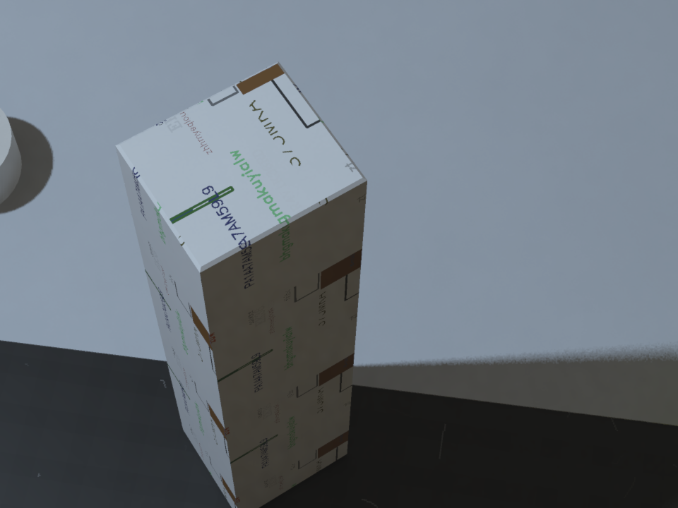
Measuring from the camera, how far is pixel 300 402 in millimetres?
415

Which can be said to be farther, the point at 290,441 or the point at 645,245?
the point at 645,245

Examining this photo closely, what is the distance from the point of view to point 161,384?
1.644ft

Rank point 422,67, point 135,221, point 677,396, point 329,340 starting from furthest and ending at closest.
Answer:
point 422,67 > point 677,396 > point 329,340 > point 135,221

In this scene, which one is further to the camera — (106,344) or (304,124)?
(106,344)

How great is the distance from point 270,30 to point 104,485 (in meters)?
0.201

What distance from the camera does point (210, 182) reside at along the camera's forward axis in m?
0.315

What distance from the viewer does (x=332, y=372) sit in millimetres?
410

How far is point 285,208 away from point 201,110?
33 mm

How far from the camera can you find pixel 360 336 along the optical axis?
0.511 meters

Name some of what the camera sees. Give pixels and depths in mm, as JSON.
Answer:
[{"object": "box", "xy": [253, 279], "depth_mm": 324}]

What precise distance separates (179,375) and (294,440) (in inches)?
1.73

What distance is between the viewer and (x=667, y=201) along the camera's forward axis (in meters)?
0.539

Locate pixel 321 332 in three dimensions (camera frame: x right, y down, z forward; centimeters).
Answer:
(-0.5, 2.1, 37.8)

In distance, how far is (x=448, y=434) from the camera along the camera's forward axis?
1.623 ft

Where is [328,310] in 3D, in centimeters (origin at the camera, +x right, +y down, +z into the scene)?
(-0.3, 1.5, 36.8)

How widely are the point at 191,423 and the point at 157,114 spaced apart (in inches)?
5.75

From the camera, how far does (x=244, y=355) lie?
35.9 cm
